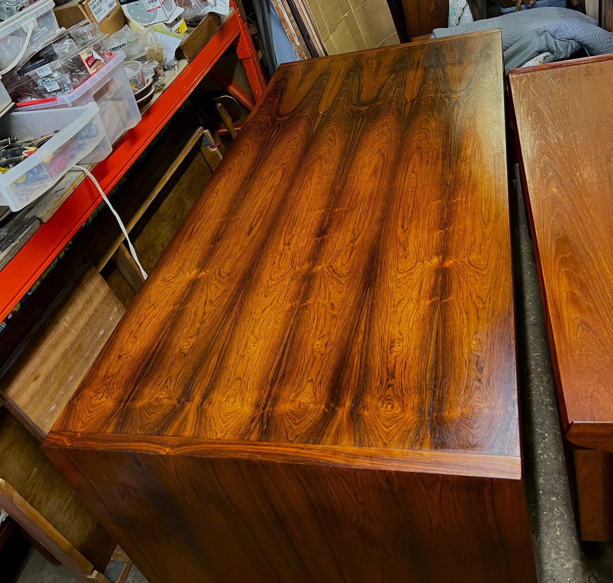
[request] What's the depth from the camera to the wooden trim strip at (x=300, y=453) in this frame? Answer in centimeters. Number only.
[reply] 142
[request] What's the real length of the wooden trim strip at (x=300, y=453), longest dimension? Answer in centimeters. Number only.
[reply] 74
